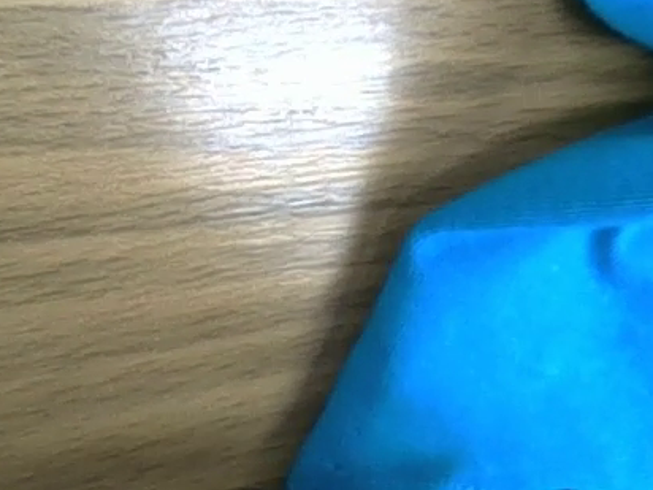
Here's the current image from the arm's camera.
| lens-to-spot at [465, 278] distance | 14 cm |
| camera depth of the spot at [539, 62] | 14 cm |
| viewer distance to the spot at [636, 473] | 16 cm |
